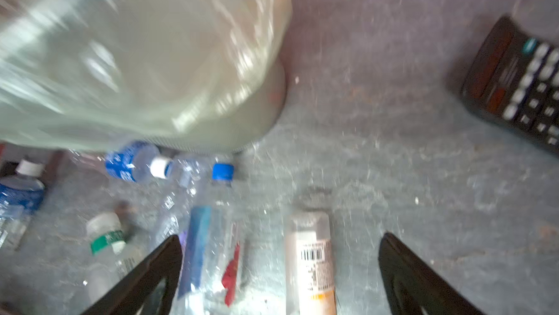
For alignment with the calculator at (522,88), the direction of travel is right.
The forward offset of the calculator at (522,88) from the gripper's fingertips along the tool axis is 190mm.
